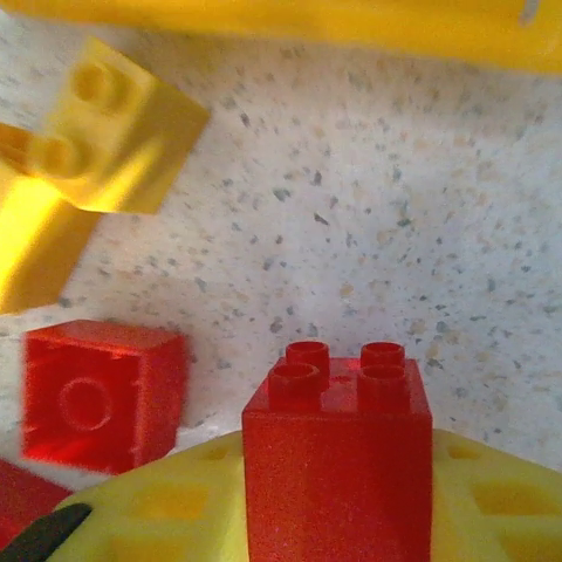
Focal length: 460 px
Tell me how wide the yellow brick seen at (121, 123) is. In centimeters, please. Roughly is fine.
I'd estimate 3 centimeters.
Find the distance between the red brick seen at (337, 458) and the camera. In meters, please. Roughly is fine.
Maybe 0.07 meters.
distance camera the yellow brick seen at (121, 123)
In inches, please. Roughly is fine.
Looks like 4 inches.
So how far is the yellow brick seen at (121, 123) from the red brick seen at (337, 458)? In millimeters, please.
The distance is about 76 millimeters.
